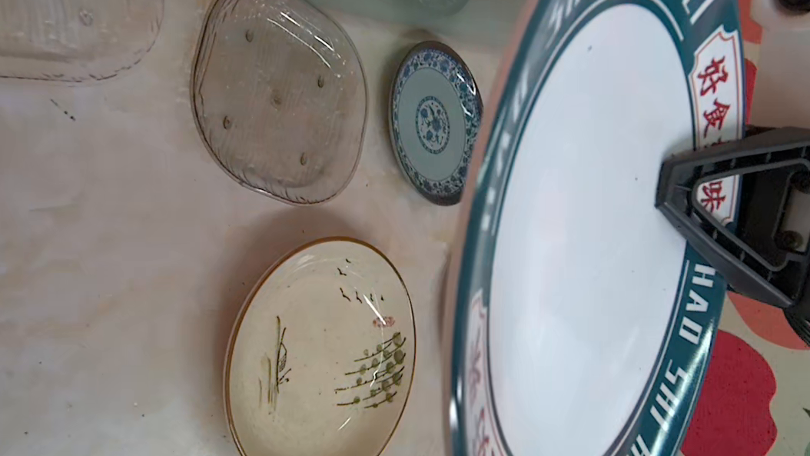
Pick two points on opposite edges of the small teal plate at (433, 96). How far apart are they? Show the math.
Real size ~ 14.1 cm
Opposite edges: (415, 187), (450, 50)
Apparent size = sqrt((450 - 415)**2 + (187 - 50)**2) = 141 px
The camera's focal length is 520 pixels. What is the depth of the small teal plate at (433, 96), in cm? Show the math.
Distance from the camera = focal length * real size / apparent size = 520 * 14.1 / 141 = 52.0 cm
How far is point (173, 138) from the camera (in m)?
0.33
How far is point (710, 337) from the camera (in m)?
0.22
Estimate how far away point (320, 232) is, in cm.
41.8
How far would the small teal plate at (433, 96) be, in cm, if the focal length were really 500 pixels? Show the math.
Distance from the camera = focal length * real size / apparent size = 500 * 14.1 / 141 = 50.0 cm
